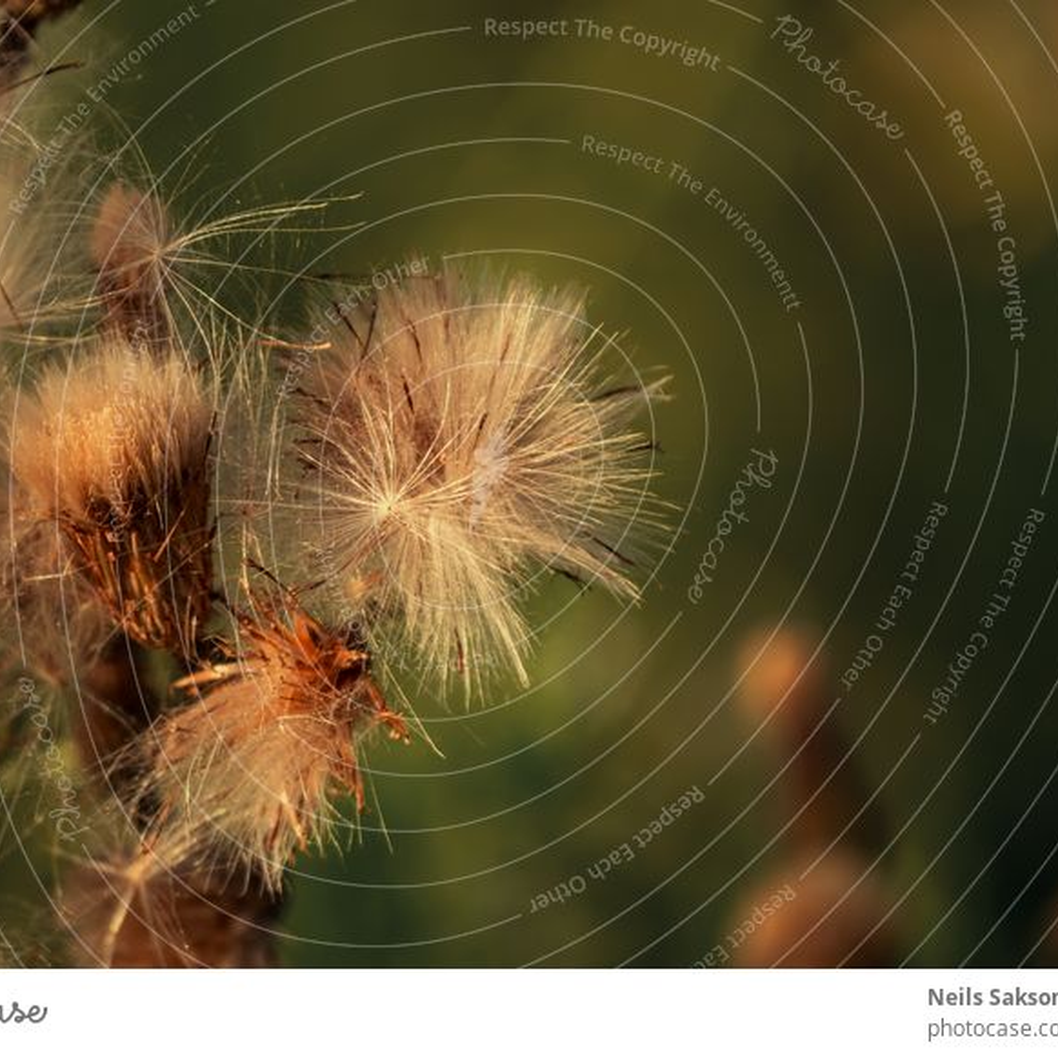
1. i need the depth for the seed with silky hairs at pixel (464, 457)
approximately 5.4 inches
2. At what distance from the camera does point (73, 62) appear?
approximately 5.5 inches
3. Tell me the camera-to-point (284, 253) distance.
approximately 5.6 inches
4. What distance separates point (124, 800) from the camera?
approximately 5.6 inches
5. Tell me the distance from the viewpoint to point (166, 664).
approximately 5.6 inches
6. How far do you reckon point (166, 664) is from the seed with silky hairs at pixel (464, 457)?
approximately 1.0 inches
